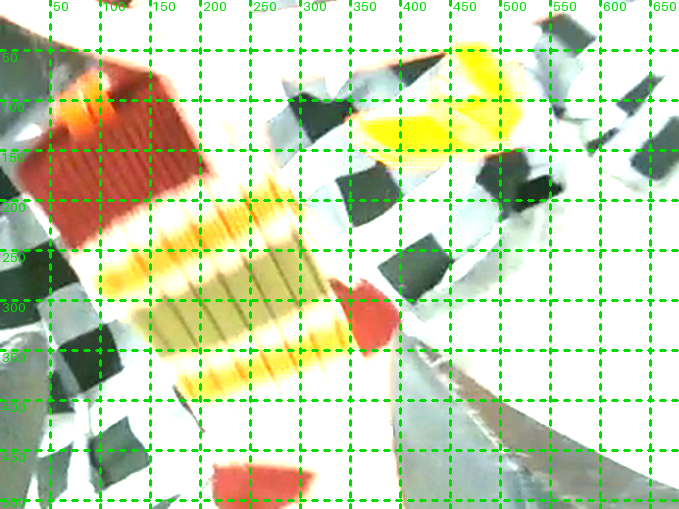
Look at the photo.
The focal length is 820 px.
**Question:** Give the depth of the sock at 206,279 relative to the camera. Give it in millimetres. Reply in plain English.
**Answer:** It's roughly 191 mm from the lens.

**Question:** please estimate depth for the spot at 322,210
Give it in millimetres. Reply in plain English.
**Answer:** 542 mm, roughly.

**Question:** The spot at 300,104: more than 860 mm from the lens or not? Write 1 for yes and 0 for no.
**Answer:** 0

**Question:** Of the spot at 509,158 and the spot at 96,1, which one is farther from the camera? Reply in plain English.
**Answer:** The spot at 509,158 sits farther back.

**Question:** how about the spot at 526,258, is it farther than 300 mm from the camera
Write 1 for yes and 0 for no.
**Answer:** 1

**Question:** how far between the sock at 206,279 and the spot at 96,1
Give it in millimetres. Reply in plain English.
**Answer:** 74 mm

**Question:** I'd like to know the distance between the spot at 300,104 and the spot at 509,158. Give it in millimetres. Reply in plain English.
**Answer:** Estimated: 163 mm.

